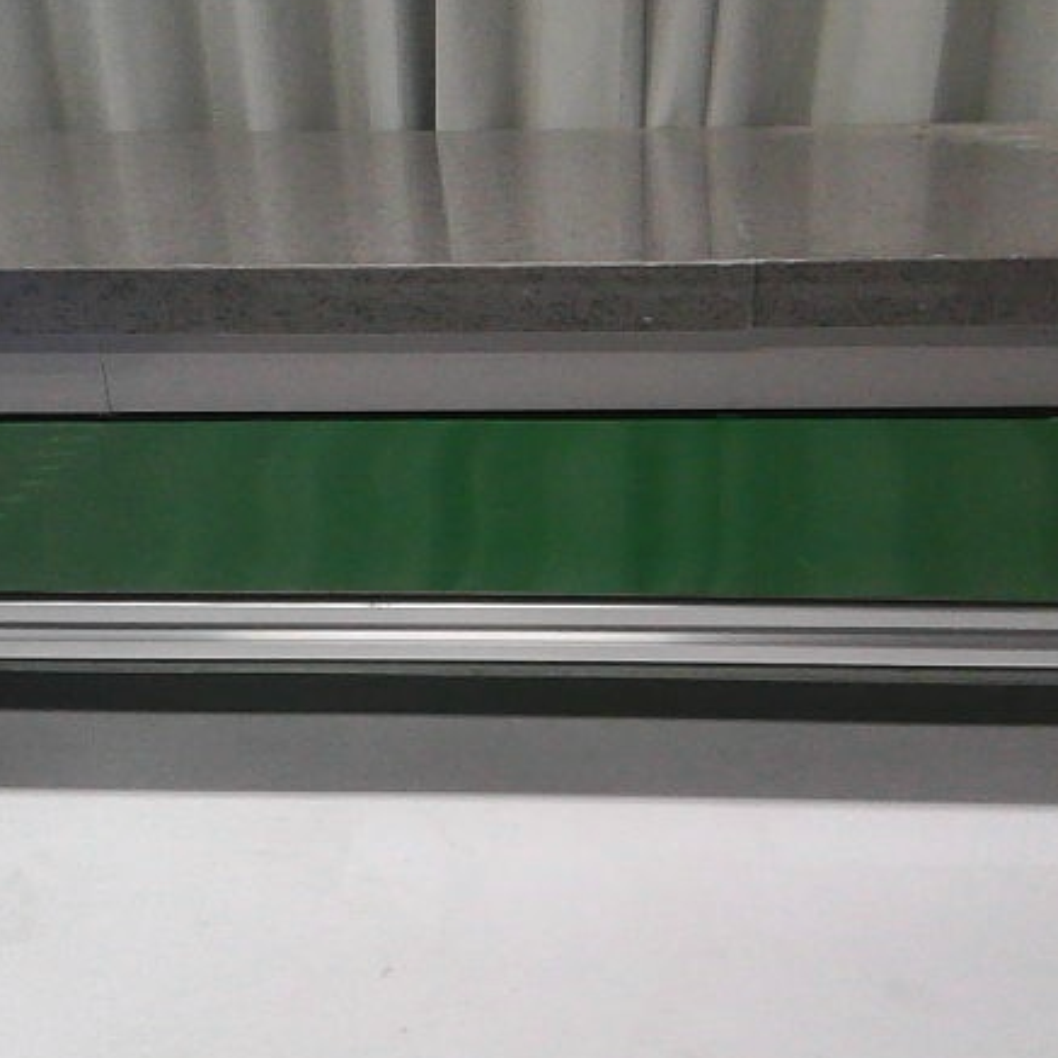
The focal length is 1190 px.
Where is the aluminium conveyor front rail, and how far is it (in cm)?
(182, 635), 36.9 cm
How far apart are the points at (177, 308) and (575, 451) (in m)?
0.312
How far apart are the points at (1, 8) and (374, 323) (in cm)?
85.1
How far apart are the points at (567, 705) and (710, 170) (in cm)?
92.5
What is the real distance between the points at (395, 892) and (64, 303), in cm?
46.3
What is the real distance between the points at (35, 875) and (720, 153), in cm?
105.6
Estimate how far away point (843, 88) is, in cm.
123.7
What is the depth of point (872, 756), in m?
0.394
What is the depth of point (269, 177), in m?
1.264
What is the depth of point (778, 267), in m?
0.639
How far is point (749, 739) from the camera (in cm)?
40.2
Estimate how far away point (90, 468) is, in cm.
45.2
